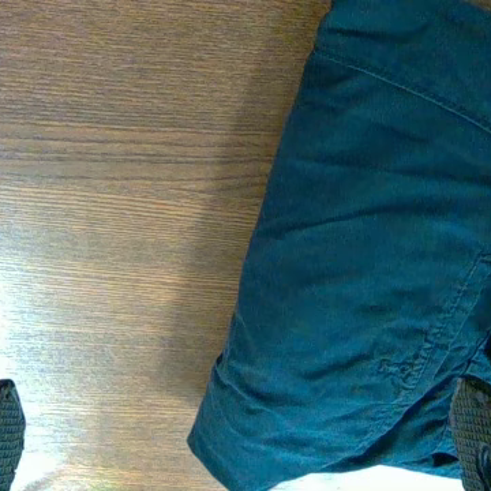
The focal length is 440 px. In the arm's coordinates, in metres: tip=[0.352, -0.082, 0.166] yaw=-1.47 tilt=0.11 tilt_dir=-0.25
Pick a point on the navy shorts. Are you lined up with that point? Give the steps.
Navy shorts: at (467, 213)
Where the gripper would land: (226, 199)
Gap right in the image: about 0.134 m
Gap up in the image: about -0.001 m
Image right, in the arm's axes = (cos(yaw), sin(yaw)) = (cos(-1.47), sin(-1.47)) = (0.101, -0.995)
Image up, in the arm's axes = (-sin(yaw), cos(yaw)) = (0.995, 0.101)
Move = gap right * image right + gap up * image up = 0.134 * (0.101, -0.995) + (-0.001) * (0.995, 0.101) = (0.013, -0.133) m
New position = tip + move = (0.352, -0.082) + (0.013, -0.133) = (0.365, -0.215) m
Distance to move = sqrt(0.013^2 + (-0.133)^2) = 0.134 m
Lined up (within 0.02 m)? 0.134 >= 0.02, so no
